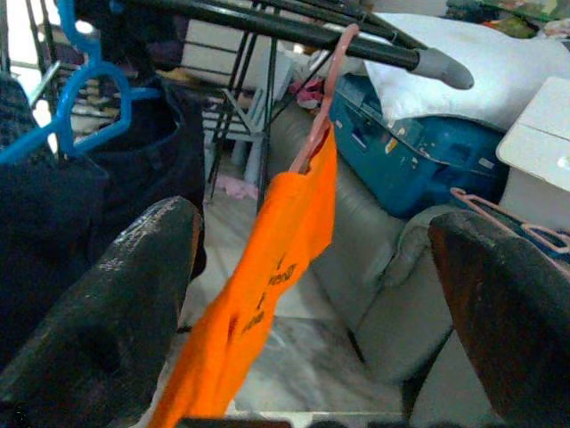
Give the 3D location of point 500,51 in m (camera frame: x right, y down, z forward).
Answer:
(0.561, -0.421, 0.940)

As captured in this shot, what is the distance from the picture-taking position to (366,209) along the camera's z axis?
3.403 feet

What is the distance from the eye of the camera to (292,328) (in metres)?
1.12

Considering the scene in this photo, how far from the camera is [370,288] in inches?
39.35

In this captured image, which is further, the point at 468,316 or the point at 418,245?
the point at 418,245

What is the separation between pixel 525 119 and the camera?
0.85m

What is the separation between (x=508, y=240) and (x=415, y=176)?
2.974 ft

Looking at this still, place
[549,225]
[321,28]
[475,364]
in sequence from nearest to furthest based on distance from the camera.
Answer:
1. [475,364]
2. [321,28]
3. [549,225]

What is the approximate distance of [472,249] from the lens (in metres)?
0.08

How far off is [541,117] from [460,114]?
0.563ft

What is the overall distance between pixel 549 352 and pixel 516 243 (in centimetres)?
2.2

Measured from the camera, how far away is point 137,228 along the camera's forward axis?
0.08 metres

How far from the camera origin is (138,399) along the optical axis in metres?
0.07

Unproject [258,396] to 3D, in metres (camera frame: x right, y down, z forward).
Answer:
(-0.072, 0.467, 0.907)

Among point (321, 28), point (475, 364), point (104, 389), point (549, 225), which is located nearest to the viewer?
point (104, 389)

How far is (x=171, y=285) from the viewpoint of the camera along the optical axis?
0.260 feet

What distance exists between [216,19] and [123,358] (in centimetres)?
29.6

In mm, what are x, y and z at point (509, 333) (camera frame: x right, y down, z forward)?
(43, 23, 69)

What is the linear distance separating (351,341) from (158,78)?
3.294ft

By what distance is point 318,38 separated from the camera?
1.058ft

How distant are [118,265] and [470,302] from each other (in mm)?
76

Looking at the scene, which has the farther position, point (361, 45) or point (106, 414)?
point (361, 45)

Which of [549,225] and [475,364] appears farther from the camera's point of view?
[549,225]
